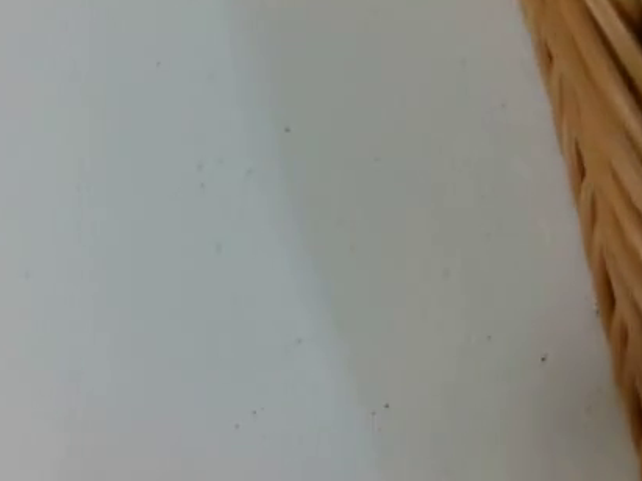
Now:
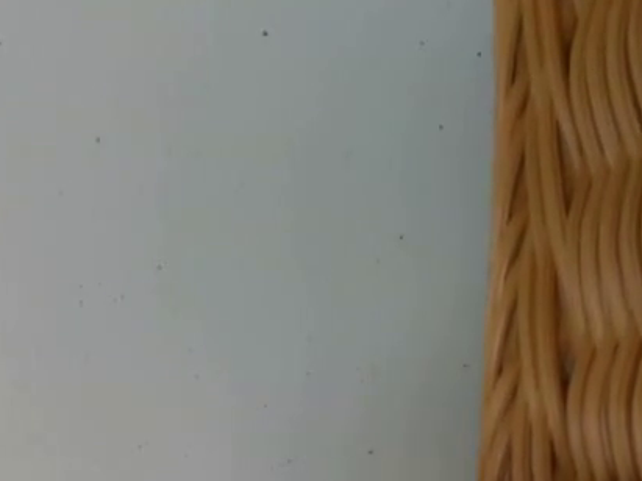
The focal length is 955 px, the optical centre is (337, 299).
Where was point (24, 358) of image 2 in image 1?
[143, 259]
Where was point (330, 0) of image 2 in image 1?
out of view
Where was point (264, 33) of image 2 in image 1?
out of view
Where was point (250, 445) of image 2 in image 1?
[429, 326]
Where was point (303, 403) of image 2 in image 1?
[489, 267]
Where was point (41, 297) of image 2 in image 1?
[150, 188]
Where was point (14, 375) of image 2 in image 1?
[136, 280]
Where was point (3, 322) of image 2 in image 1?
[113, 222]
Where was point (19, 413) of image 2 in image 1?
[149, 321]
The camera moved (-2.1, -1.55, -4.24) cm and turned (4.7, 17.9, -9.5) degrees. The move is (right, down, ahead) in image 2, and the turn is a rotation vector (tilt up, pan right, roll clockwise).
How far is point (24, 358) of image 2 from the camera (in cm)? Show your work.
In image 1: (143, 259)
Lens distortion: small
Corrected for the turn = (143, 259) rotated by (-4.7, -17.9, 9.5) degrees = (-195, 275)
Disparity in x = -195 - 24 = -219 px
Pixels from centre = -195 - 337 = -532 px
Depth = (focal length * move right - pixels from centre * move ahead) / disparity = (955 * (-2.1) - (-532) * (-4.24)) / (-219) = (-2005.5 - 2255.68) / (-219) = -4261.18 / (-219) = 19.5 cm
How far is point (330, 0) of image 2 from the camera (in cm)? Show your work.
In image 1: out of view, so can't triangulate
Depth by eye ≈ 23.6 cm
